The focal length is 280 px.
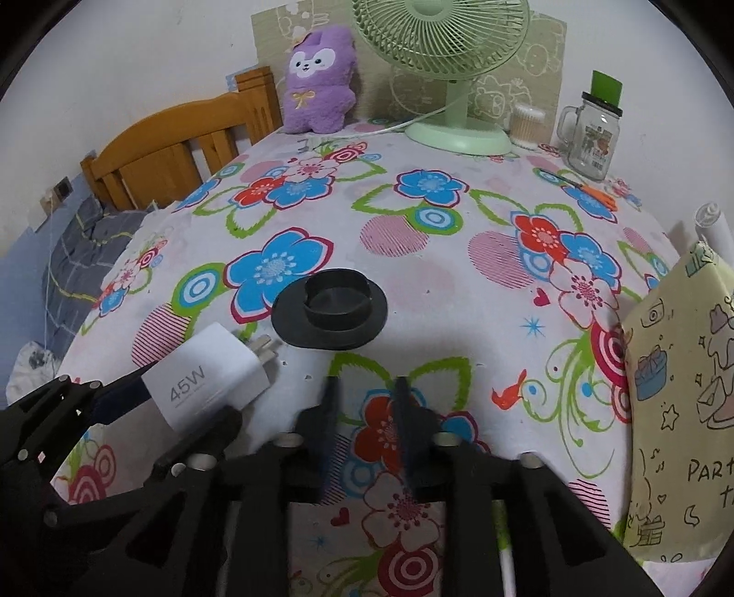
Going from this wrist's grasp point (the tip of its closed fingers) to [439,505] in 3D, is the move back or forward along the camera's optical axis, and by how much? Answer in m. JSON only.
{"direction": "back", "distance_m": 0.025}

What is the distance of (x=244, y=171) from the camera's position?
33.4cm

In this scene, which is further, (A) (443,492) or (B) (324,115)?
(B) (324,115)

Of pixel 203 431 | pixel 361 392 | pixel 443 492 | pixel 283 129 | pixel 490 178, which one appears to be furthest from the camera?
pixel 283 129

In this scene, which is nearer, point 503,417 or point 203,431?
point 203,431

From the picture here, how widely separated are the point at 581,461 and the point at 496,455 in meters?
0.055

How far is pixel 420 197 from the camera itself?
0.822 feet

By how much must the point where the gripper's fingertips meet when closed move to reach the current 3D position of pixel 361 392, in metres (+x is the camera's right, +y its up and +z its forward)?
(-0.003, -0.004, 0.013)

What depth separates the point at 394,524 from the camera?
10.1cm

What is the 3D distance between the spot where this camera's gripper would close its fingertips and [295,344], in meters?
0.055

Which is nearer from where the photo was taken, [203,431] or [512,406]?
[203,431]

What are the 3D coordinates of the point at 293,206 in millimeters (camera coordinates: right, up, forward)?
(-69, 105, 256)

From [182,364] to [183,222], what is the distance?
236 mm

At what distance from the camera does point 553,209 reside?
9.46 inches

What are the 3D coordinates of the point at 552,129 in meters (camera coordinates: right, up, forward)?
(0.362, 0.357, 0.367)

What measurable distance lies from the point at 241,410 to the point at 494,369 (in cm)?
14.1

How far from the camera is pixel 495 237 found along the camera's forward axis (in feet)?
0.692

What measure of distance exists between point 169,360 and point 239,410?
0.147 ft

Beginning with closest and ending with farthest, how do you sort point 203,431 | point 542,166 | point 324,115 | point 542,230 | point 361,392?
point 203,431 → point 361,392 → point 542,230 → point 542,166 → point 324,115

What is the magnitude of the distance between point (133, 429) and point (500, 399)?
0.226m

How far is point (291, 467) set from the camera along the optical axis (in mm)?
73

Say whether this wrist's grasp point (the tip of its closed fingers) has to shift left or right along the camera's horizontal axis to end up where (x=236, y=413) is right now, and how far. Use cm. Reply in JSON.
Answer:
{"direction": "left", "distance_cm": 6.2}

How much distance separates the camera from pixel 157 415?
135 millimetres

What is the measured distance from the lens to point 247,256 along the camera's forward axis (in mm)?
214

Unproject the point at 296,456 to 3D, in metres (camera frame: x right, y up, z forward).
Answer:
(-0.020, -0.042, 0.075)

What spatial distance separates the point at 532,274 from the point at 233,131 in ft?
2.245

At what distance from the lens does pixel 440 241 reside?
0.209 m
